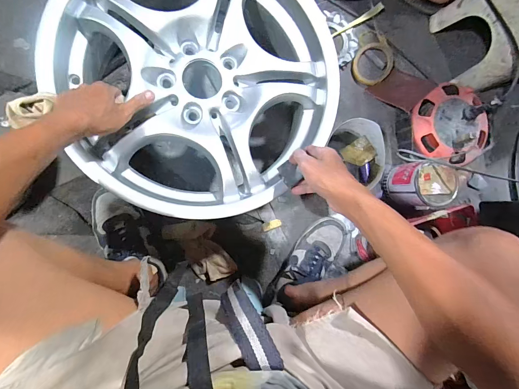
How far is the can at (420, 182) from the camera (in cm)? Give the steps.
Edge pixels: (384, 177), (458, 191)
Actual size: about 17.4 cm
Size in the image = sqrt((458 - 384)^2 + (191 - 177)^2) = 75 px
Focal length: about 300 px
Distance = focal length * actual size / size in the image = 300 * 17.4 / 75 = 69.6 cm
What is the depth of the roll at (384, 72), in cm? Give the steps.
Edge pixels: (372, 42), (372, 86)
Actual size: about 10.7 cm
Size in the image = 86 - 42 = 44 px
Distance = focal length * actual size / size in the image = 300 * 10.7 / 44 = 73.0 cm
